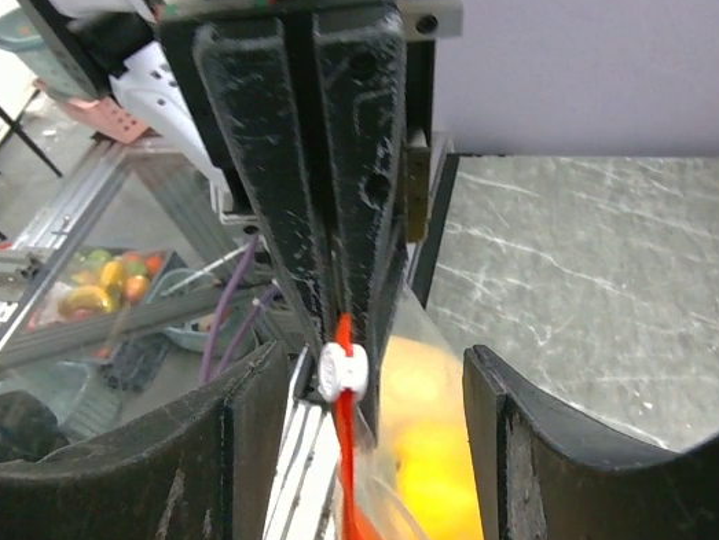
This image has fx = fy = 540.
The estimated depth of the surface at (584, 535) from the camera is 2.5 inches.
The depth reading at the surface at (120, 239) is 32.3 inches.
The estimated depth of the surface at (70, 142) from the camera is 102.2 inches.
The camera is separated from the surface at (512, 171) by 25.4 inches.
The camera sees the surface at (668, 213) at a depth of 21.7 inches.
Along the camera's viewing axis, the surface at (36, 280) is 29.4 inches out.
